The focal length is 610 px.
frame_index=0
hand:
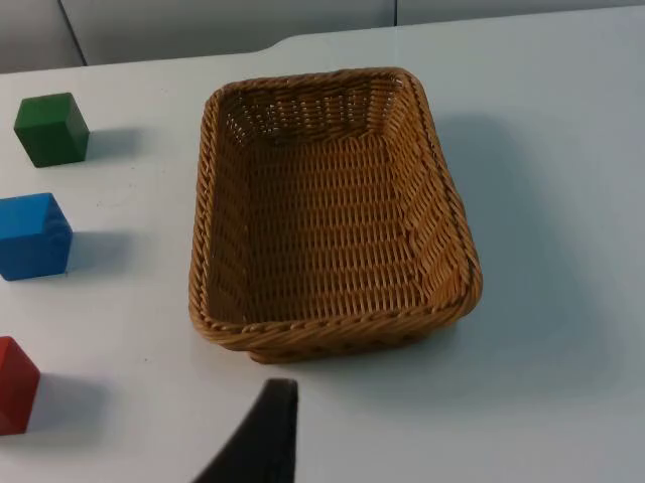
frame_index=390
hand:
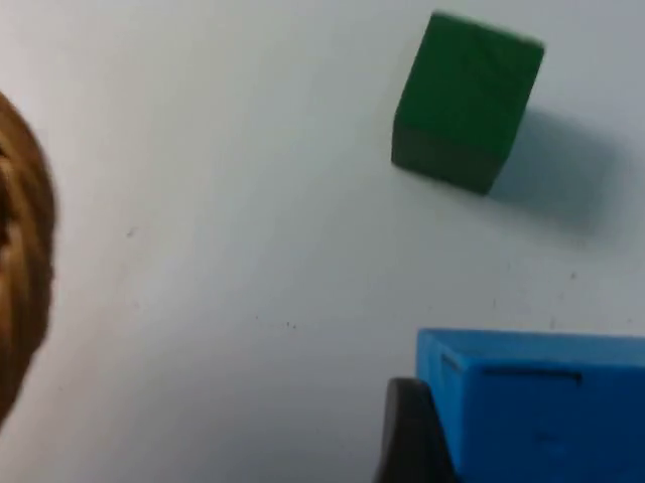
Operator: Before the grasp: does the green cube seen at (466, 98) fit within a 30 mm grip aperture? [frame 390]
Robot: no
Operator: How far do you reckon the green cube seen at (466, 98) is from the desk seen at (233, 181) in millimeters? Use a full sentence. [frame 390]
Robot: Between the green cube seen at (466, 98) and the desk seen at (233, 181), the distance is 120 mm.
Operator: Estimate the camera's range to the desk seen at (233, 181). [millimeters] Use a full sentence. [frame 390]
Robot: The desk seen at (233, 181) appears at a camera distance of 305 mm.
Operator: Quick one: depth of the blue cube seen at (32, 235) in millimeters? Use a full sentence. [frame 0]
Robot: In camera coordinates, the blue cube seen at (32, 235) has a depth of 491 mm.
